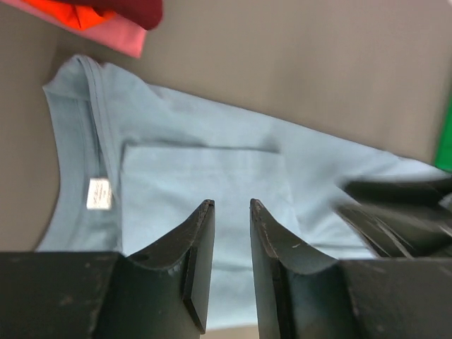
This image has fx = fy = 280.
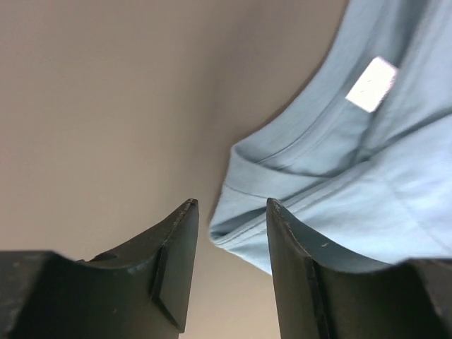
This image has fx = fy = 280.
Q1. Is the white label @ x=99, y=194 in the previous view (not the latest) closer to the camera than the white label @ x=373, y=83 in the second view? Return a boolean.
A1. False

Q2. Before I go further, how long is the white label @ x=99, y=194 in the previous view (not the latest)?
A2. 2.6 centimeters

